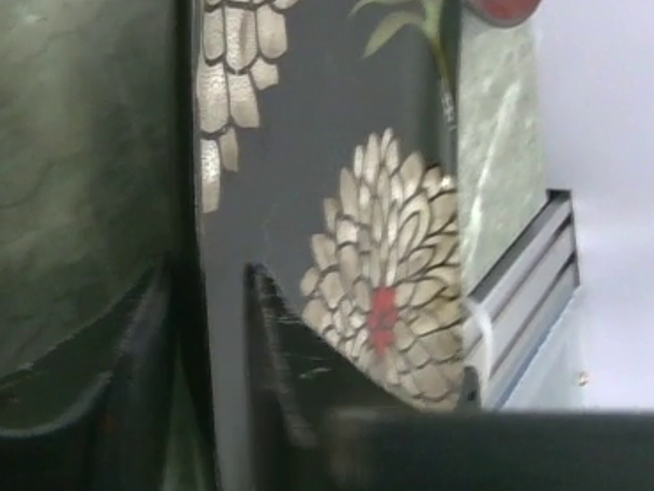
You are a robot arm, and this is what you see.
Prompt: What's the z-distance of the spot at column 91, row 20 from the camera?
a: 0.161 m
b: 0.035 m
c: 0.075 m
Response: a

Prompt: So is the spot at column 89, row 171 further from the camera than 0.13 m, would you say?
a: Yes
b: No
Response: a

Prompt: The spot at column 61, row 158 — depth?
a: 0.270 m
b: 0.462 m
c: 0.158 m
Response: c

